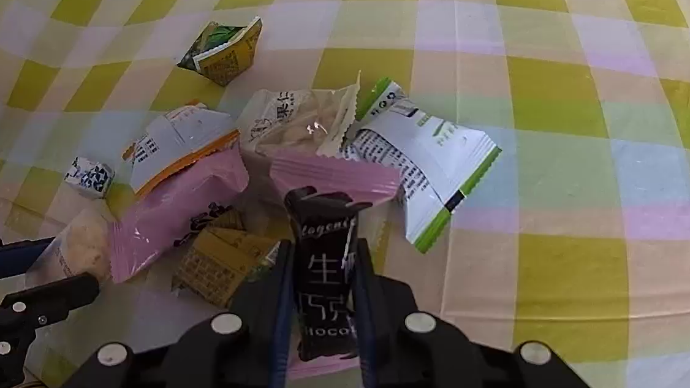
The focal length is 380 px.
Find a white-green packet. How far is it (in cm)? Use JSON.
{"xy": [440, 158], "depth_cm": 14.7}
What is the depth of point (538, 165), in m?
0.159
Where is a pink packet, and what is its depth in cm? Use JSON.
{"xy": [185, 202], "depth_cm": 15.9}
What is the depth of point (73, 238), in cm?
16.9
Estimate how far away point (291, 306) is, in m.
0.098
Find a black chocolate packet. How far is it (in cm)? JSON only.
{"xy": [325, 219], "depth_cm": 10.4}
